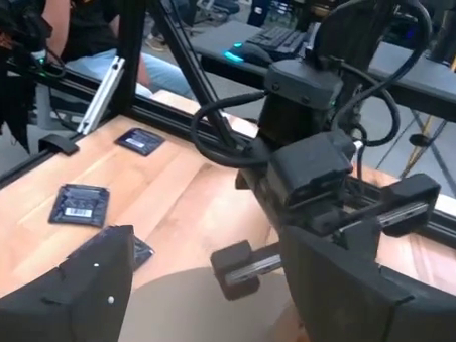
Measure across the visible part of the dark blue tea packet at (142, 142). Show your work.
Actual span ≈ 6.5 cm
Edges: (124, 134), (156, 148)
Span in the image = sqrt((156 - 124)^2 + (148 - 134)^2) = 35 px
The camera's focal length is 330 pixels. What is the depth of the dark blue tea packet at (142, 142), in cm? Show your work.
Depth = focal length * actual span / span in the image = 330 * 6.5 / 35 = 61.3 cm
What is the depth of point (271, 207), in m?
0.276
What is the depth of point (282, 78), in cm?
27.1
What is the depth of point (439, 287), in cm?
44.1
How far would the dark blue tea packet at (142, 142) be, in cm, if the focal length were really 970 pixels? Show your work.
Depth = focal length * actual span / span in the image = 970 * 6.5 / 35 = 180.1 cm
